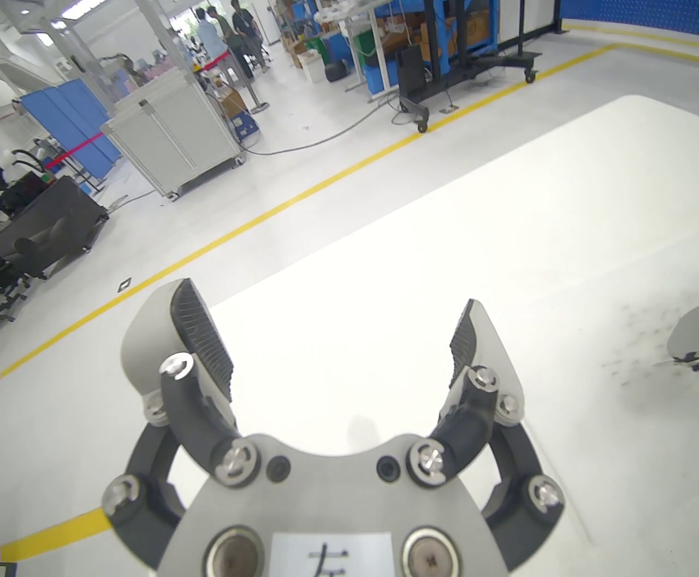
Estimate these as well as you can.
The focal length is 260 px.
The distance between the lens and the spot at pixel (227, 31) is 16.4 feet.
The vector from the spot at pixel (227, 31) to the spot at pixel (285, 89) has a length of 8.8 feet.
Along the optical axis, the spot at pixel (390, 111) is offset behind the spot at pixel (400, 191) by 2.3 feet.
The spot at pixel (159, 217) and the spot at pixel (278, 160) are 4.7 feet apart.
The scene depth at the spot at pixel (159, 217) is 8.8 feet.
Looking through the camera, the spot at pixel (278, 160) is about 8.1 feet away.
The scene depth at the spot at pixel (285, 89) is 13.4 feet.
